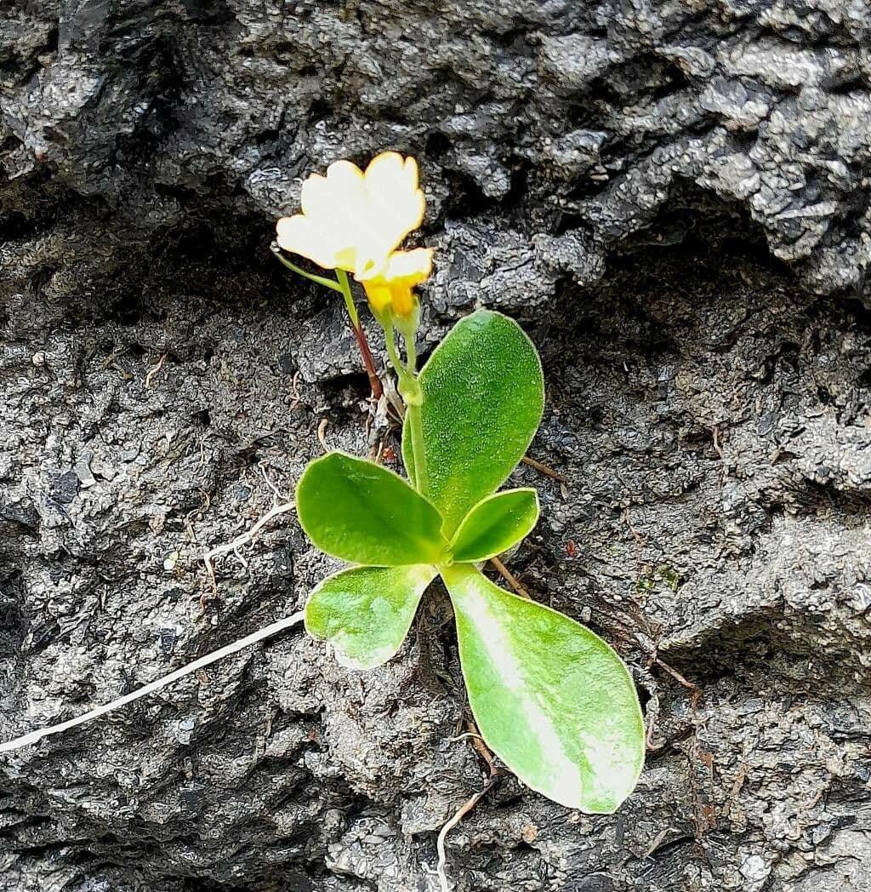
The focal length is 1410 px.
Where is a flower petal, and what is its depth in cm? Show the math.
Location: (393, 198)
Edge pixels: (390, 151), (395, 246)
Size in the image = √((395 - 390)² + (246 - 151)²) = 95 px
Physical size ≈ 1.1 cm
Depth = focal length · physical size / size in the image = 1410 · 1.1 / 95 = 16.3 cm
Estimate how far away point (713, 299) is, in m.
0.20
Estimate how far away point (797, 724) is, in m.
0.20
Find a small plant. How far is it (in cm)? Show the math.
Location: (451, 509)
Edge pixels: (331, 166), (562, 803)
Size in the image = √((562 - 331)² + (803 - 166)²) = 678 px
Physical size ≈ 9.1 cm
Depth = focal length · physical size / size in the image = 1410 · 9.1 / 678 = 18.9 cm
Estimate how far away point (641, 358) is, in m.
0.20
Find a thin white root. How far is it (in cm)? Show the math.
Location: (241, 541)
Edge pixels: (206, 572), (294, 502)
Size in the image = √((294 - 206)² + (572 - 502)²) = 112 px
Physical size ≈ 1.7 cm
Depth = focal length · physical size / size in the image = 1410 · 1.7 / 112 = 21.4 cm
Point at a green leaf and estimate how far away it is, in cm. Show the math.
Location: (547, 695)
Edge pixels: (452, 568), (623, 799)
Size in the image = √((623 - 452)² + (799 - 568)²) = 287 px
Physical size ≈ 3.8 cm
Depth = focal length · physical size / size in the image = 1410 · 3.8 / 287 = 18.7 cm
